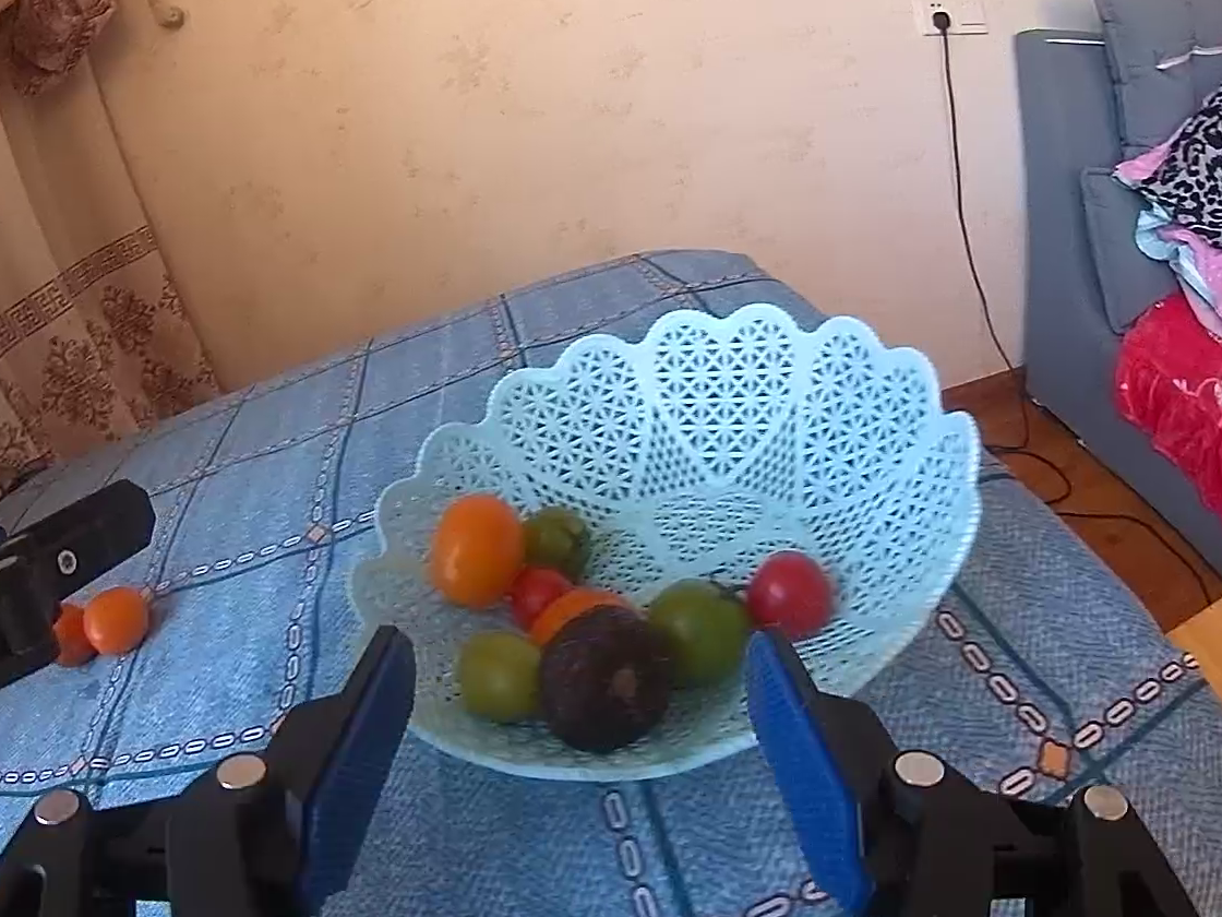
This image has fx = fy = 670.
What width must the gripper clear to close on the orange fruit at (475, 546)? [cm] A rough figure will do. 3 centimeters
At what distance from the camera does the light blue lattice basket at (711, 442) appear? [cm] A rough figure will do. 29 centimeters
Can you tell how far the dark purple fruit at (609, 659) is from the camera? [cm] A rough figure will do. 17 centimeters
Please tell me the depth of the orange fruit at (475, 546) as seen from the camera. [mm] 236 millimeters
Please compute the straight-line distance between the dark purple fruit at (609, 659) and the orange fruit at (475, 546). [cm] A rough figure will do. 8 centimeters
